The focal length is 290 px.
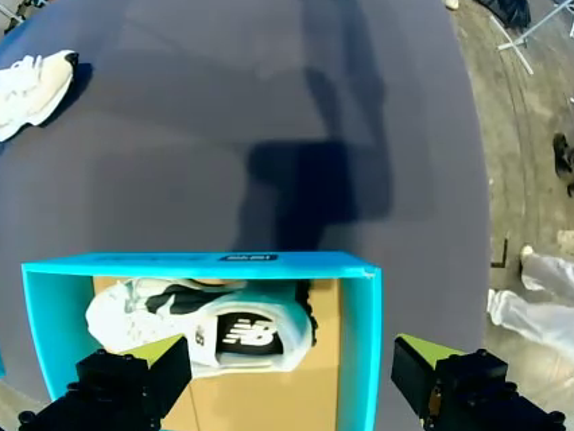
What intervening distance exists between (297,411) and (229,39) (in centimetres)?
55.2

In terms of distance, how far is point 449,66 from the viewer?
0.363 meters

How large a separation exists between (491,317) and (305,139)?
4.635ft

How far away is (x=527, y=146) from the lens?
115.1cm

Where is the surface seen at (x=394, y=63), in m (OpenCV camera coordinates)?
(0.158, -0.229, 0.363)

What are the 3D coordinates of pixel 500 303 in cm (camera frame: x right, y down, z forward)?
(106.0, 42.3, 107.3)

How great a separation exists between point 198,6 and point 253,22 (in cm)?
11.3

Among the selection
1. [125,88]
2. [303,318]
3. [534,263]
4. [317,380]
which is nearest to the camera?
[303,318]

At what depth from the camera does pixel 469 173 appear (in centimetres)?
35.4

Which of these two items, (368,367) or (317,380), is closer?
(368,367)

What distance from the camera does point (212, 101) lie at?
1.184ft

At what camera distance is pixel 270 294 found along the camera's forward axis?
29.0cm

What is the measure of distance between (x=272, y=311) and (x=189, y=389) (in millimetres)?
221

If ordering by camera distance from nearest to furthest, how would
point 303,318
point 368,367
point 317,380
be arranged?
point 368,367, point 303,318, point 317,380

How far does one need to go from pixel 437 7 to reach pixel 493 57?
136.0 cm

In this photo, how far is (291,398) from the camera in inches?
13.20

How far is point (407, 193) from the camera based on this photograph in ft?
1.158

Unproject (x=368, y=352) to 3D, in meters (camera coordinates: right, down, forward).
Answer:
(0.069, 0.115, 0.215)

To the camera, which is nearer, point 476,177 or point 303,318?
point 303,318

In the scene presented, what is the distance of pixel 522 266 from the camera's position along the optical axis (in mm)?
1123

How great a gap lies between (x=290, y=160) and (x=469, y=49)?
1576mm

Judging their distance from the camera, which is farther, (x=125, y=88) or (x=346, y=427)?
(x=125, y=88)

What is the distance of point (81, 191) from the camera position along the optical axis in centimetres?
35.7
